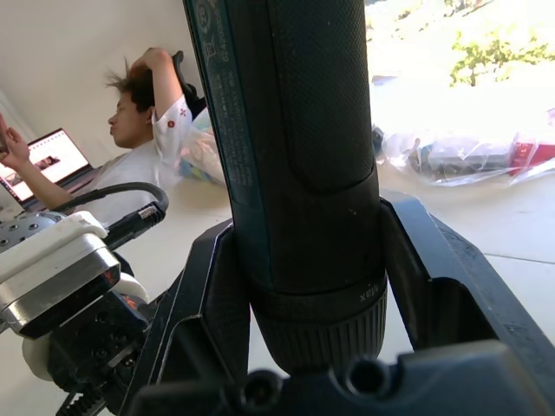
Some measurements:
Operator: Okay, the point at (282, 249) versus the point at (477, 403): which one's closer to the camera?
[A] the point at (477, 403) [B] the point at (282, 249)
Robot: A
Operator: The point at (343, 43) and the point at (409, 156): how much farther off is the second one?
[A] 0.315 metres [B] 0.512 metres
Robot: A
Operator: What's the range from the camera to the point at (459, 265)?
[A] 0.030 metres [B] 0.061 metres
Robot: B
